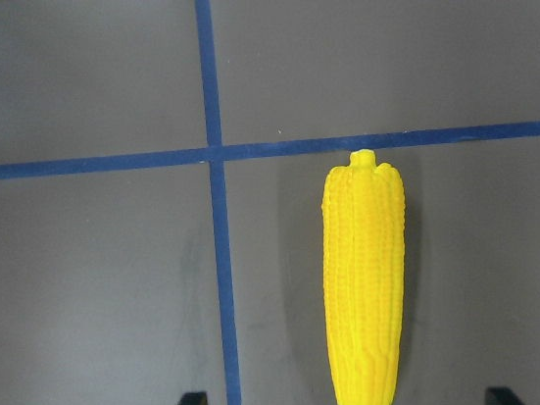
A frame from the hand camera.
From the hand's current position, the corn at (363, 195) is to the right.
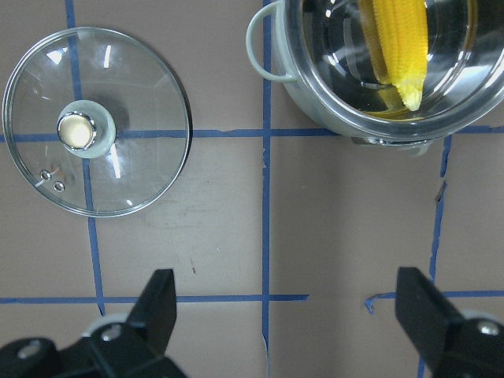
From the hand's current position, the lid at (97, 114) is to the left.
